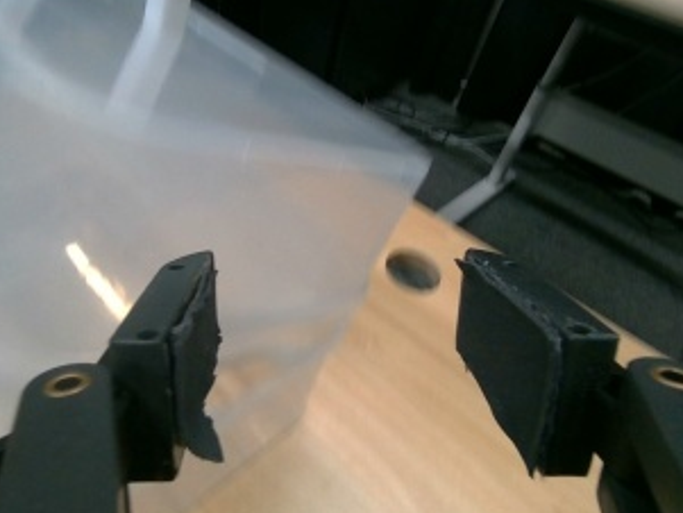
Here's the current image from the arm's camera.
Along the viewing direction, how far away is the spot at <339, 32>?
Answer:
Looks like 152.4 cm.
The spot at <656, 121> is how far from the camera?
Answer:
About 162.6 cm from the camera.
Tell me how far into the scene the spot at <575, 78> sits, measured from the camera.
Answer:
162.0 cm, roughly.
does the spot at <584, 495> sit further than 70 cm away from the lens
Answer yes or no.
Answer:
No
